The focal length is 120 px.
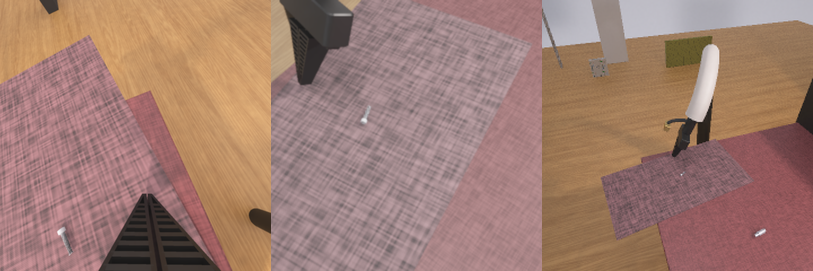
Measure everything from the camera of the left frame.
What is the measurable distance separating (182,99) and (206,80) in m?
0.239

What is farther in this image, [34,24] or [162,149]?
[34,24]

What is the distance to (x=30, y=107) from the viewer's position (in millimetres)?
220

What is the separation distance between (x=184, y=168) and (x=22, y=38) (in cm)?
253.8

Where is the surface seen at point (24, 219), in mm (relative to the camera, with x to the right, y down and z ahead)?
(-143, 109, 159)

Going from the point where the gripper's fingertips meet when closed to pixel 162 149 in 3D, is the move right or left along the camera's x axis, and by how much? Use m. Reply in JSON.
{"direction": "right", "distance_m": 0.022}

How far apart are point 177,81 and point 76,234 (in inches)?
43.23

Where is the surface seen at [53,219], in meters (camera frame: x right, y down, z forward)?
(-0.102, 0.103, 0.153)

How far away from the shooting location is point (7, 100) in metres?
0.238

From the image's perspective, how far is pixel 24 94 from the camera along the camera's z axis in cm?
23.4

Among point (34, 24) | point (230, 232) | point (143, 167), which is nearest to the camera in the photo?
point (143, 167)

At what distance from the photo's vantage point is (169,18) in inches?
48.74

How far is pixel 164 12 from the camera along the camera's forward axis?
1283mm

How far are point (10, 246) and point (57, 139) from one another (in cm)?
14.0

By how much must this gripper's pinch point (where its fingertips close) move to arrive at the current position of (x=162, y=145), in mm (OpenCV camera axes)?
(22, -56, 29)

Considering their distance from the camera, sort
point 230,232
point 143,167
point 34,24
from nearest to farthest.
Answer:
point 143,167 → point 230,232 → point 34,24

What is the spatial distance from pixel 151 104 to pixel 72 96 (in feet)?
0.444

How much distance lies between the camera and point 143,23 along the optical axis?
1290 mm

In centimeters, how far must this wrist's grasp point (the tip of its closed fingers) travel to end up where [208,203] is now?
78.4

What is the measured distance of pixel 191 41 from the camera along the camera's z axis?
1.097 meters

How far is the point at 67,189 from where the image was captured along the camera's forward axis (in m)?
0.161

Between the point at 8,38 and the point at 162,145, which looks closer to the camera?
the point at 162,145

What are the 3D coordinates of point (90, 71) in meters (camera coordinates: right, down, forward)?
(-0.080, -0.113, 0.219)

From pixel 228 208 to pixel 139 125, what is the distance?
842 millimetres

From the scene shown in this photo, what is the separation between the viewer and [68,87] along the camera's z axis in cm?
21.8

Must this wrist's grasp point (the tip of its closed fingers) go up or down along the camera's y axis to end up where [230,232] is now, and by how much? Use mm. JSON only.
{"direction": "down", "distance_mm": 445}

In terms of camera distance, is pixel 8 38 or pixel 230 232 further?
pixel 8 38
